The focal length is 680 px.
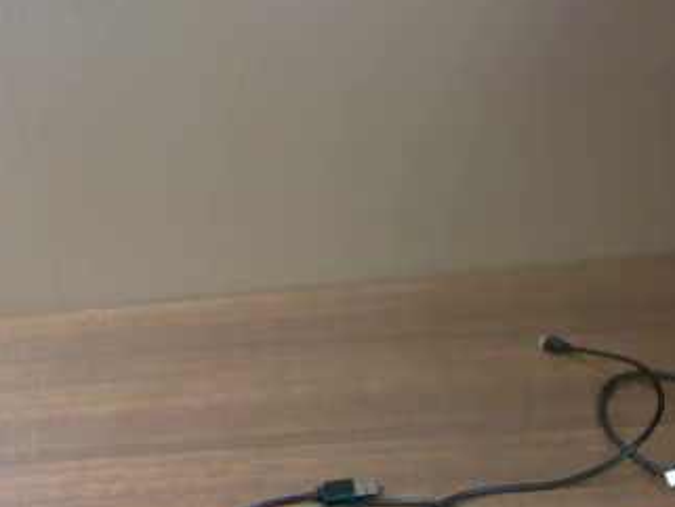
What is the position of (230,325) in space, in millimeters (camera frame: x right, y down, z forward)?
(-91, 61, 572)

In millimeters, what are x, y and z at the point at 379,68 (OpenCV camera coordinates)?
(33, -149, 565)

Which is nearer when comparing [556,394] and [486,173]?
[556,394]

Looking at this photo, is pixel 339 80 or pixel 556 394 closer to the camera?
pixel 556 394

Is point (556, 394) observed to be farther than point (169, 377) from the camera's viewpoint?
No

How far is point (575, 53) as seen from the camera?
57.4cm

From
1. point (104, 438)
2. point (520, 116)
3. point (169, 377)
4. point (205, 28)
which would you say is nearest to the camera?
point (104, 438)

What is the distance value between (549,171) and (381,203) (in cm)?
14.9

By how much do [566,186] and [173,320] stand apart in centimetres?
36.5

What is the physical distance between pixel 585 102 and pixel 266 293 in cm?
32.2

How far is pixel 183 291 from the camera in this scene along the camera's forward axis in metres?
0.627

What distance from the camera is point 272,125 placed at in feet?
1.889

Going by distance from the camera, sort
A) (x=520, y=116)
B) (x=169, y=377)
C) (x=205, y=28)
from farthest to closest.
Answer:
(x=520, y=116)
(x=205, y=28)
(x=169, y=377)

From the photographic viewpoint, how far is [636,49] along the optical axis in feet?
1.893

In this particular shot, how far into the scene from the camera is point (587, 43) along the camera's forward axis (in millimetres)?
571

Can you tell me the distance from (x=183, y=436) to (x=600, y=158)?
424mm

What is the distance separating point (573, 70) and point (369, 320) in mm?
266

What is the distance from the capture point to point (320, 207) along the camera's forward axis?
60.5 cm

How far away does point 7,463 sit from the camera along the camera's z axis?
0.412 m

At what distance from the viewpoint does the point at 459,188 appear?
0.609 metres

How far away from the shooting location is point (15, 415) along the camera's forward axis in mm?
462

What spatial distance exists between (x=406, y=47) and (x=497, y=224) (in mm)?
177

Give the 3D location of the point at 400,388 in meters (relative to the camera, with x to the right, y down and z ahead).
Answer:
(0.043, 0.093, 0.465)
